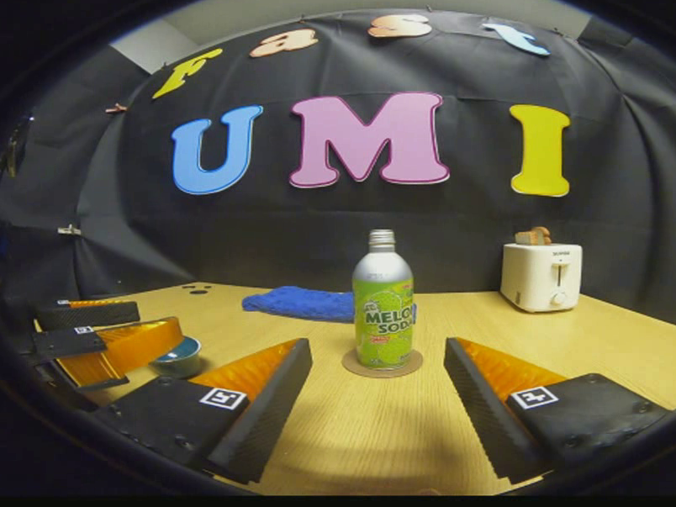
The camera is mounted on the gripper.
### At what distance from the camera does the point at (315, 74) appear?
Close to 48.8 cm.

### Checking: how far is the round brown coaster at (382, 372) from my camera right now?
24.5 cm from the camera.

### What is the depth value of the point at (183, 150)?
Close to 58.3 cm.

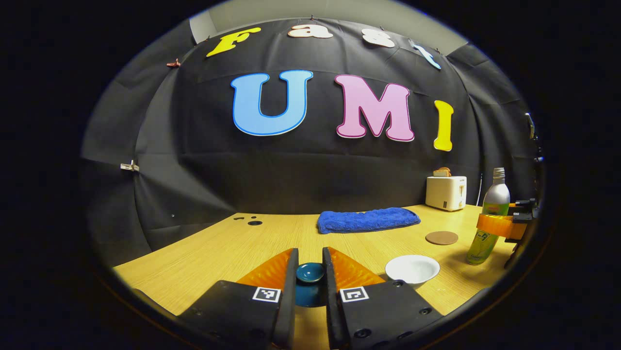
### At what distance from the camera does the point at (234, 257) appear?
Close to 27.0 cm.

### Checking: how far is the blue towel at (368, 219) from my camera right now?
50.9 cm from the camera.

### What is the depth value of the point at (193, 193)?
Close to 54.7 cm.

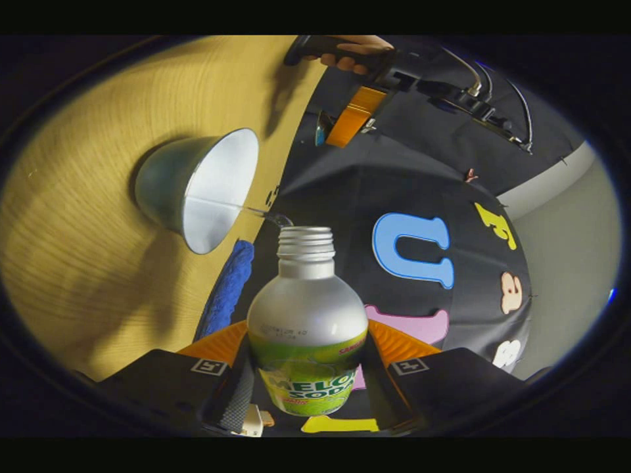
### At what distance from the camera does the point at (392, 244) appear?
Close to 56.5 cm.

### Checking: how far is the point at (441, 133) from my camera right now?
58.0 cm from the camera.

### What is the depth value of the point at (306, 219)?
Close to 60.2 cm.

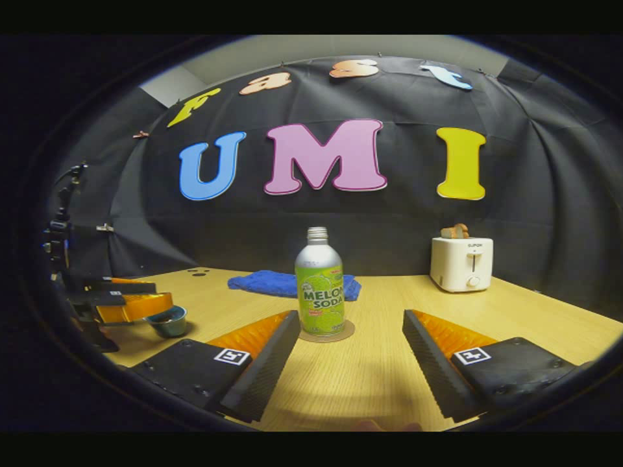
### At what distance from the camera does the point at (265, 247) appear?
Close to 62.6 cm.

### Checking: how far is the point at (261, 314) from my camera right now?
32.6 cm from the camera.

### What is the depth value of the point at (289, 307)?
Close to 36.2 cm.

